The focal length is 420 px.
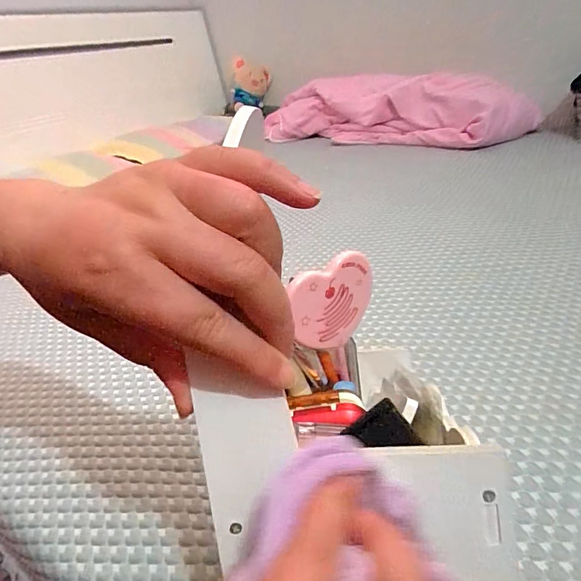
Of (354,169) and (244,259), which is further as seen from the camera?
(354,169)

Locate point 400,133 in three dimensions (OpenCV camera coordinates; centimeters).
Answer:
(41.8, -59.5, 158.6)

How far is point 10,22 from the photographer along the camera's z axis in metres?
1.61

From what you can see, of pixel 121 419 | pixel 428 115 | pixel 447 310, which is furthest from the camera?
pixel 428 115

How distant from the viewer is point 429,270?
0.69 metres

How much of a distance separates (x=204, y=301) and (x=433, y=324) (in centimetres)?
47.1

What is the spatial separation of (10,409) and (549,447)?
0.61 m

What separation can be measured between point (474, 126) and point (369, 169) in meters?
0.39

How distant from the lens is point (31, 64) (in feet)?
5.57

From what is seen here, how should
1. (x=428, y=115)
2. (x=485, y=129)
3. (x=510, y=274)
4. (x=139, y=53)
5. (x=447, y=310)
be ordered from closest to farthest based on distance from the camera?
(x=447, y=310)
(x=510, y=274)
(x=485, y=129)
(x=428, y=115)
(x=139, y=53)

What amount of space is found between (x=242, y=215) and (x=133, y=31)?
6.917 ft

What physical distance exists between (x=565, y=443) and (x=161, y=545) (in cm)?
38.1

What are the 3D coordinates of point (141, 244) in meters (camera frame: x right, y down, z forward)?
(-0.056, -0.017, 0.156)

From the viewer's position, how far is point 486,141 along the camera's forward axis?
136.0 centimetres

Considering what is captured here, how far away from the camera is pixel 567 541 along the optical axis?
32.5 cm

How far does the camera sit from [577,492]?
0.36m

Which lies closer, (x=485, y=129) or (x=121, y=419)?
(x=121, y=419)

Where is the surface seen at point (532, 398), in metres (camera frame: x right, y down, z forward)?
(0.260, 0.116, 0.448)

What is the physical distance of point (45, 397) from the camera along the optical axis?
0.53 meters

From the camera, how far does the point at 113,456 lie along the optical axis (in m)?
0.44

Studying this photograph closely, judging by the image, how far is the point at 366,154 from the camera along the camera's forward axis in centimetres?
158.9

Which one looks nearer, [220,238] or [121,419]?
[220,238]

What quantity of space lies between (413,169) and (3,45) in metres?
1.62
